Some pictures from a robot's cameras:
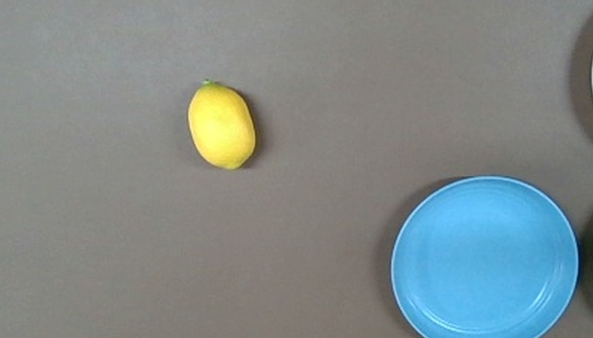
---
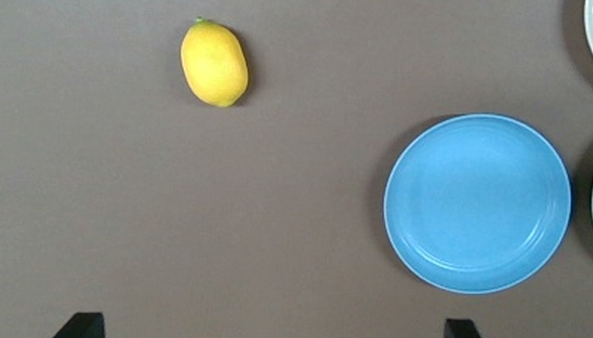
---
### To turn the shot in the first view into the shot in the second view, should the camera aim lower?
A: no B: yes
B

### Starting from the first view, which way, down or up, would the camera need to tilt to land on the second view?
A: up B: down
B

